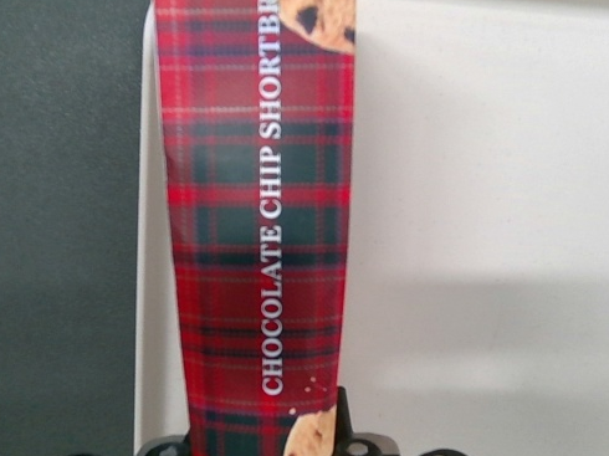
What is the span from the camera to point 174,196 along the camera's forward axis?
9.7 cm

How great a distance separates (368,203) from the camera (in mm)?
199

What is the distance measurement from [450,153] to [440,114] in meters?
0.016

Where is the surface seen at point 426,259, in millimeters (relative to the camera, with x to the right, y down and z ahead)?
(52, 13, 202)

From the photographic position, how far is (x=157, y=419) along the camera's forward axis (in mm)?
203

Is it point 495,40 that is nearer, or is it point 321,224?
point 321,224

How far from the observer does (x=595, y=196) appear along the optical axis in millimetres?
202

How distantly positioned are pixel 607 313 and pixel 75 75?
0.795 feet

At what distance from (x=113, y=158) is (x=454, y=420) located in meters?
0.181

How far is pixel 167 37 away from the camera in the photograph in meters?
0.090

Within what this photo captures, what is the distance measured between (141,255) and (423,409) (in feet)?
0.449

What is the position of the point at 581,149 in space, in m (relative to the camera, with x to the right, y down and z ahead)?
(0.115, -0.032, 0.200)

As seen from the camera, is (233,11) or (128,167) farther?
(128,167)

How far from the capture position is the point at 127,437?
0.204 m

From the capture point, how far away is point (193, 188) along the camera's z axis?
0.314 feet

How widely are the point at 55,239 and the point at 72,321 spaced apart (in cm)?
3.4

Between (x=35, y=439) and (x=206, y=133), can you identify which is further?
(x=35, y=439)

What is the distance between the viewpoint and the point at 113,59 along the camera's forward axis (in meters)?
0.189

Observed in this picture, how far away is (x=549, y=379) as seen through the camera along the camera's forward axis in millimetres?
209

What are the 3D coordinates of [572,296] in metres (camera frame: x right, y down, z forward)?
(0.116, 0.030, 0.206)

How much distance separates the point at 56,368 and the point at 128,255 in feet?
0.188
